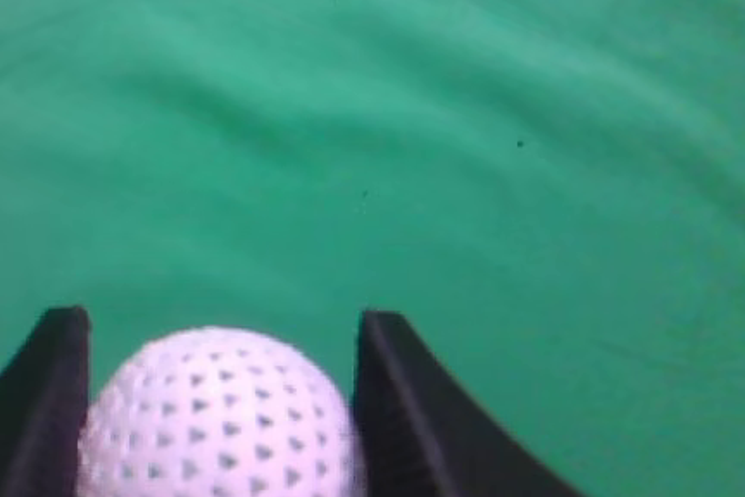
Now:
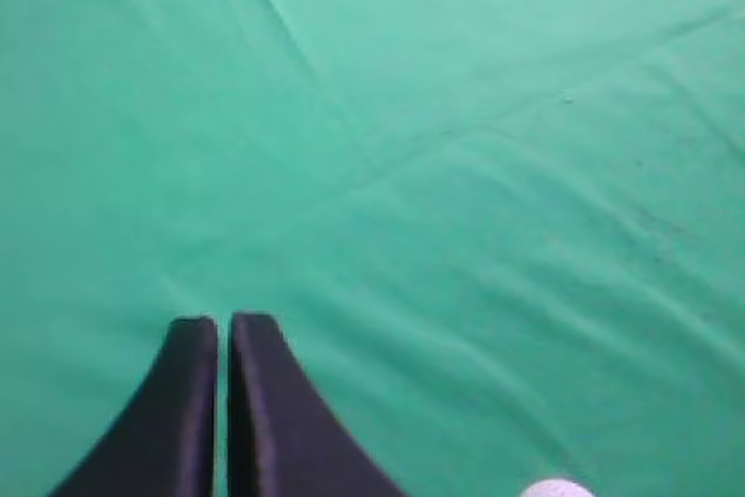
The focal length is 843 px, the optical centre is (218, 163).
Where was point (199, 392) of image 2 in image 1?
on the gripper
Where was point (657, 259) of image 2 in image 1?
out of view
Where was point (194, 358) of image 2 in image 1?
on the gripper
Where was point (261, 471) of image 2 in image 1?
on the gripper
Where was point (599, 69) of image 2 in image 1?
out of view
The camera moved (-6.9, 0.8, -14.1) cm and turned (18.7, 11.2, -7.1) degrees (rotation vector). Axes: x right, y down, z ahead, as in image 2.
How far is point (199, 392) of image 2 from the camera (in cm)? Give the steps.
In image 1: it moves with the camera, so can't triangulate
Depth ≈ 9.3 cm
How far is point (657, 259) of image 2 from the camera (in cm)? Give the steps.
In image 1: out of view, so can't triangulate
Depth ≈ 40.0 cm
